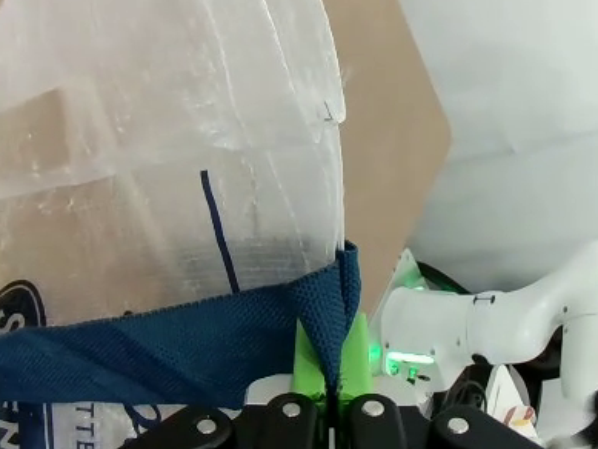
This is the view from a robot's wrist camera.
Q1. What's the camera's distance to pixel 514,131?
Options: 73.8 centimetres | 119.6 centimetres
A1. 119.6 centimetres

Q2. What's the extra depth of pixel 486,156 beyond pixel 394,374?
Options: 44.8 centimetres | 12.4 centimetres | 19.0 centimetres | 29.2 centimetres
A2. 44.8 centimetres

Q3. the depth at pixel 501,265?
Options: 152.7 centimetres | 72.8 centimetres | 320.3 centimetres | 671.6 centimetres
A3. 152.7 centimetres

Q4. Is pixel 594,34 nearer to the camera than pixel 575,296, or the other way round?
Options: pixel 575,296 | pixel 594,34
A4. pixel 575,296

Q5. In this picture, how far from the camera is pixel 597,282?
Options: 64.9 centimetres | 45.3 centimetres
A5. 64.9 centimetres

